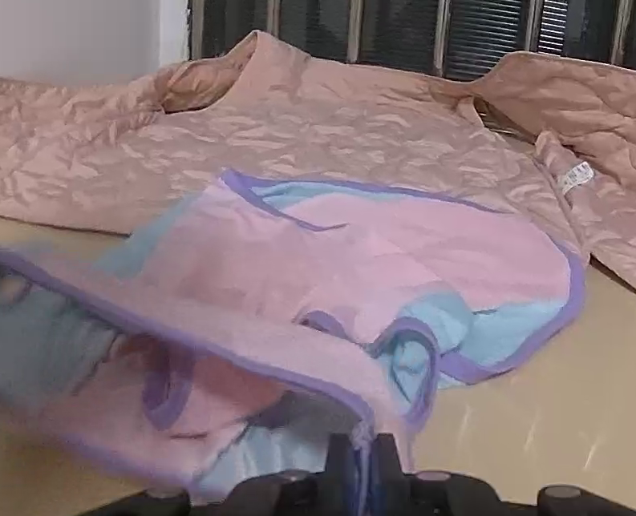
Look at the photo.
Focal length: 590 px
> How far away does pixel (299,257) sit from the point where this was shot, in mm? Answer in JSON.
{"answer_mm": 372}
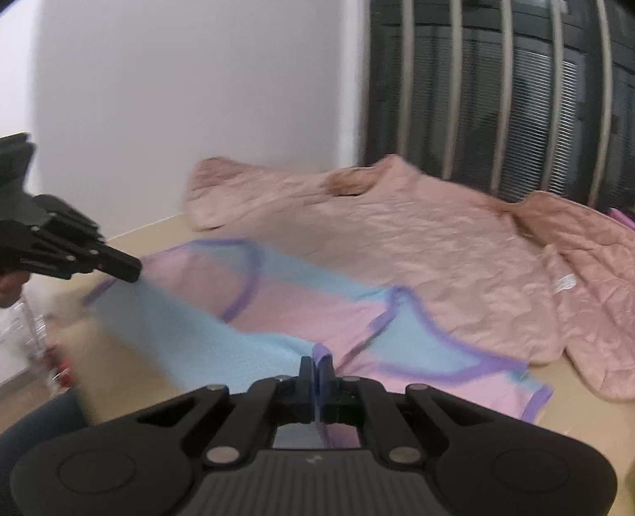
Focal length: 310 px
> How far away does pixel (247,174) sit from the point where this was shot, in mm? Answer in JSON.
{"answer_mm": 724}
